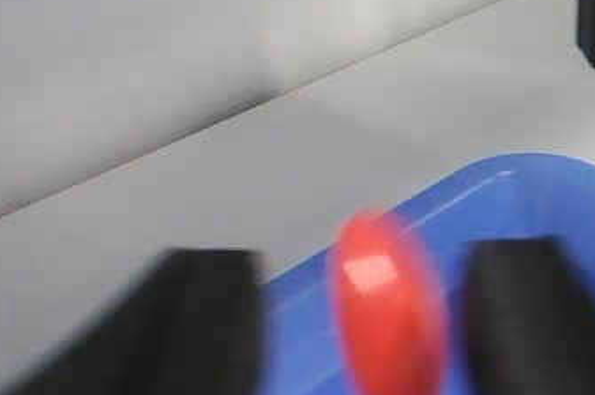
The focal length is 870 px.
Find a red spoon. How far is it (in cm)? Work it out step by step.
Location: (385, 281)
Edges: (353, 381), (445, 364)
Apparent span = sqrt((445 - 353)^2 + (381 - 364)^2) = 94 px
True span: about 1.2 cm
Depth = focal length * true span / apparent span = 870 * 1.2 / 94 = 11.1 cm
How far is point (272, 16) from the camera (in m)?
0.50
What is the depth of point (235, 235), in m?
0.39
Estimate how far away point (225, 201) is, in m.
0.41
